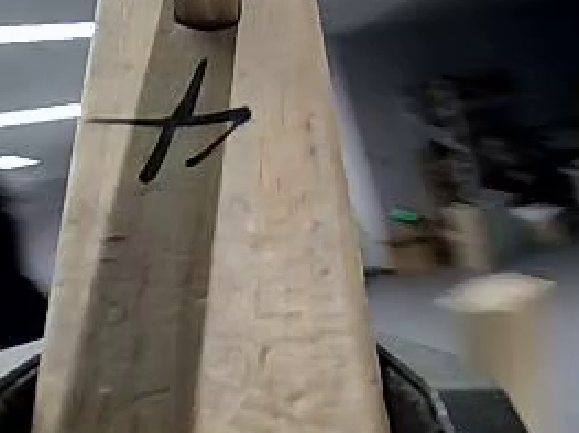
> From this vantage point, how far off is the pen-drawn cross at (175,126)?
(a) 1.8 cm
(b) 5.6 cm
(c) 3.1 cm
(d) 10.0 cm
(d) 10.0 cm
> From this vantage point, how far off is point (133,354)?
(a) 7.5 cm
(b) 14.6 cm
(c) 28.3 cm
(a) 7.5 cm
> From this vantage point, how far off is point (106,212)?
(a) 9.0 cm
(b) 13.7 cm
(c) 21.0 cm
(a) 9.0 cm
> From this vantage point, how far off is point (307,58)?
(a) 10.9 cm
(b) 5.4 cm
(a) 10.9 cm
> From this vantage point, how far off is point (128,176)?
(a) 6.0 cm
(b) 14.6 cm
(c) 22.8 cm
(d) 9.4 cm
(d) 9.4 cm
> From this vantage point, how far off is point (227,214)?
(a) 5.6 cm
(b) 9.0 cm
(b) 9.0 cm
